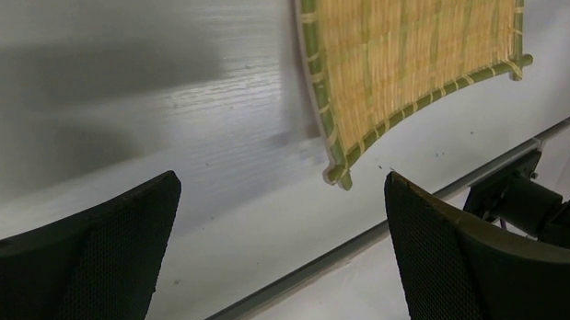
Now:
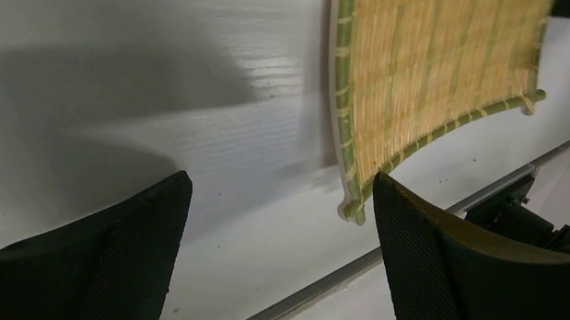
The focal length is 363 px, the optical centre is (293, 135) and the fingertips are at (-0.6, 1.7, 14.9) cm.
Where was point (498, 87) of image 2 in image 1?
[482, 54]
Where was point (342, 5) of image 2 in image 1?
out of view
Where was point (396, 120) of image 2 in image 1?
[376, 88]
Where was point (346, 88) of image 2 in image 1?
[317, 54]
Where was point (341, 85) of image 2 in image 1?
[311, 52]
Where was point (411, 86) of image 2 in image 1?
[388, 54]
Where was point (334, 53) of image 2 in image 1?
[301, 20]
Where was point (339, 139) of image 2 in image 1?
[316, 104]
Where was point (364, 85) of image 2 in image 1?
[337, 52]
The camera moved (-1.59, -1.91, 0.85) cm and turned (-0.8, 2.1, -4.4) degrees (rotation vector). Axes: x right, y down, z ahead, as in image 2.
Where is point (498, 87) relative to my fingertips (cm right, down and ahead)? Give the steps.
In image 1: (482, 54)
Lens distortion: small
With the camera's turn undone = (482, 54) rotated by (0.8, -2.1, 4.4) degrees = (472, 64)
Disparity in x = 472 − 498 = -26 px
Pixels from centre = 472 − 293 = 179 px
Depth = (focal length × move right − pixels from centre × move ahead) / disparity = (363 × (-1.59) − 179 × 0.85) / (-26) = (-577.17 − 152.15) / (-26) = -729.32 / (-26) = 28.1 cm
Right of the camera ≈ 16.1 cm
Down from the camera ≈ -3.8 cm
From the fingertips = (right, down, depth) − fingertips = (16.1, -3.8, 28.1) − (-0.6, 1.7, 14.9) = (16.7, -5.5, 13.2) cm
Would the fingertips close on that exact spot? no
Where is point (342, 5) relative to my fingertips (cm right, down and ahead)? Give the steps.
In image 1: out of view, so can't triangulate
Estimated depth ≈ 14.5 cm
Right of the camera = (x − centre x) × depth / focal length = (342 − 293) × 14.5 / 363 = 2.0 cm
Down from the camera = (y − centre y) × depth / focal length = (5 − 135) × 14.5 / 363 = -5.2 cm
From the fingertips = (right, down, depth) − fingertips = (2.0, -5.2, 14.5) − (-0.6, 1.7, 14.9) = (2.6, -6.9, -0.4) cm
Would the fingertips close on that exact spot? no
